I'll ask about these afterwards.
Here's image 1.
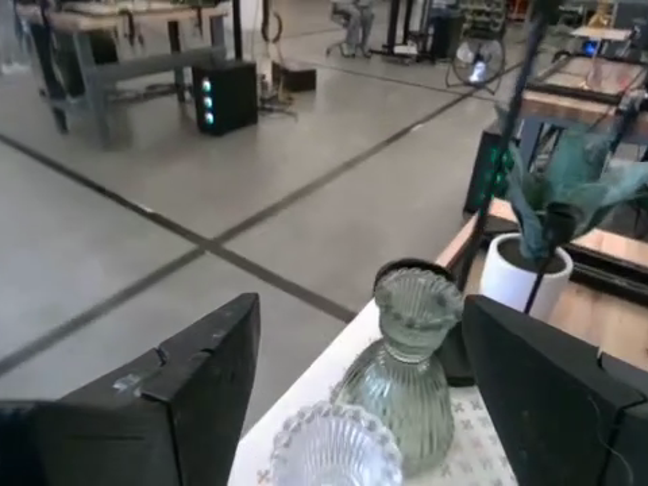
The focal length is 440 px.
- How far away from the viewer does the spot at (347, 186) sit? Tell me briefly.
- I'd estimate 2.41 meters.
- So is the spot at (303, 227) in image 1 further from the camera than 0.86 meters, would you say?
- Yes
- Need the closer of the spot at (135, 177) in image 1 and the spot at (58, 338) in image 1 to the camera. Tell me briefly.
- The spot at (58, 338) in image 1 is closer to the camera.
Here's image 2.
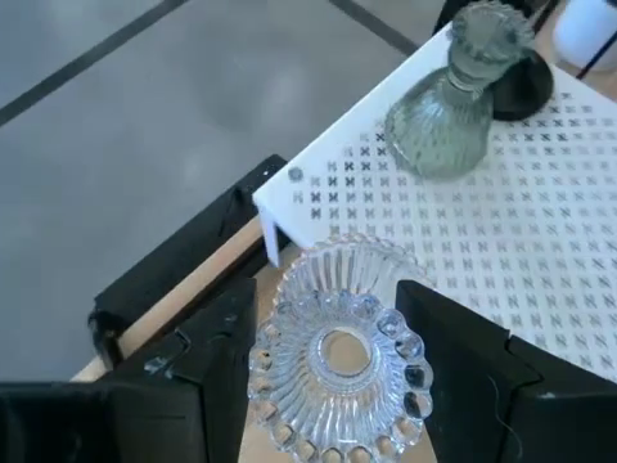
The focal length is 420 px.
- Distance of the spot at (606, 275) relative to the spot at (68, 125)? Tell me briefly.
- Around 1.60 meters.
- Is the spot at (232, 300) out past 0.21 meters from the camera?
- No
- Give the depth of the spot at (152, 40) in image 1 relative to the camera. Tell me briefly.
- 3.15 meters from the camera.
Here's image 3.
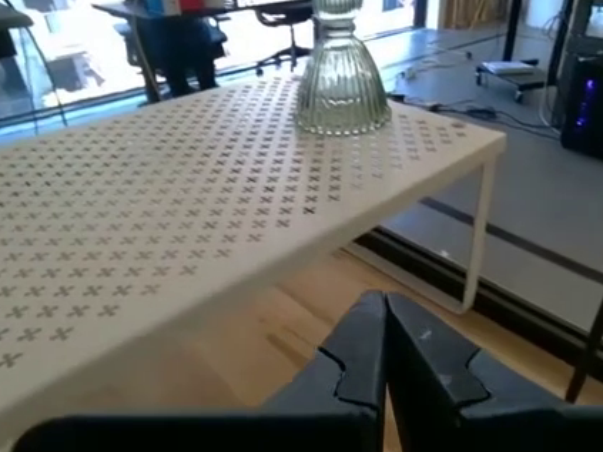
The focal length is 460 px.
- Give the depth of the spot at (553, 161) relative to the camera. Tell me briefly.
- I'd say 2.37 meters.
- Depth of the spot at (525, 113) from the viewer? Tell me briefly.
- Roughly 2.96 meters from the viewpoint.
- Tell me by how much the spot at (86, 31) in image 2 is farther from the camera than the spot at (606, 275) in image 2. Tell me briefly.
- 1.32 meters behind.
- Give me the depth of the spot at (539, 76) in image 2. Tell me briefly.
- Roughly 0.28 meters from the viewpoint.
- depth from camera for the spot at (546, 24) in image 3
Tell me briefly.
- It's about 3.77 meters away.
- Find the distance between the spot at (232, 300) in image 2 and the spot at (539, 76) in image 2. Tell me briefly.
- Close to 0.28 meters.
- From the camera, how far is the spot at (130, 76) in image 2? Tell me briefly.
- Maybe 1.51 meters.
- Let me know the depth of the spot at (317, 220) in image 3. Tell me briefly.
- 0.21 meters, roughly.
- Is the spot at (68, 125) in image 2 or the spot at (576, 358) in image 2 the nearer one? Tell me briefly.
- The spot at (576, 358) in image 2 is closer.
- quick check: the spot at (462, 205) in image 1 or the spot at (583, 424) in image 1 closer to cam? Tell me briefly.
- The spot at (583, 424) in image 1 is nearer.
